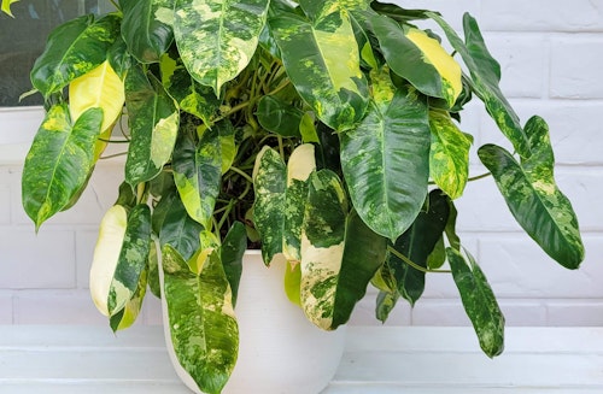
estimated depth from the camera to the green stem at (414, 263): 120.8 cm.
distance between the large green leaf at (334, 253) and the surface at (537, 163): 24.5 cm.
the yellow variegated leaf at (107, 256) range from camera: 115.4 cm.
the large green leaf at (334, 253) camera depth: 110.2 cm.
